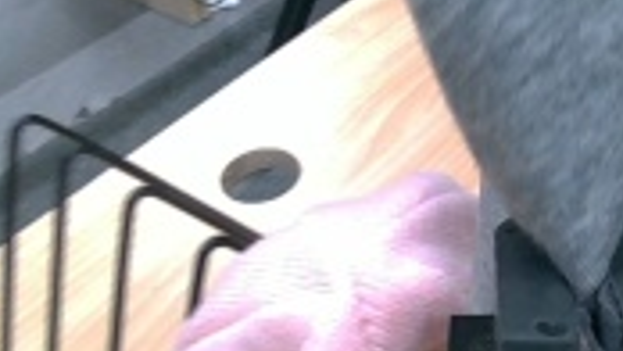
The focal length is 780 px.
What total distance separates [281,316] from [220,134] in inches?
14.92

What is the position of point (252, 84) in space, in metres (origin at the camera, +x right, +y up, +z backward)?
(-0.038, 0.063, -0.572)

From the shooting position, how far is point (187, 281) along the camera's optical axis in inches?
17.54

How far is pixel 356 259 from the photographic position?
16.6 cm

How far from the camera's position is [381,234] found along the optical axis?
0.560 feet

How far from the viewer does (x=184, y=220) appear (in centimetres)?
48.1

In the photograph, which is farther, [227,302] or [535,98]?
[227,302]

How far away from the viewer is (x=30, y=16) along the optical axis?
6.121 ft

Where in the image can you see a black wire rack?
(69,338)

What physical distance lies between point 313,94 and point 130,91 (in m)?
1.124

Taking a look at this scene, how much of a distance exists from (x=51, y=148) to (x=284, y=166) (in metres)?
1.098

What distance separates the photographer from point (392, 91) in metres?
0.541

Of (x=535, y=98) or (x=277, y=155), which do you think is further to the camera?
(x=277, y=155)

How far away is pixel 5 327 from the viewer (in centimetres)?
29.8

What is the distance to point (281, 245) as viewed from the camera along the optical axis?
0.180 metres

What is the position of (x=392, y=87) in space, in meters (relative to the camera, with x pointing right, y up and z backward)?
(0.057, 0.061, -0.545)

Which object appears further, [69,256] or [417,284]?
[69,256]

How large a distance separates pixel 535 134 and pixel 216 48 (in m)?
1.635
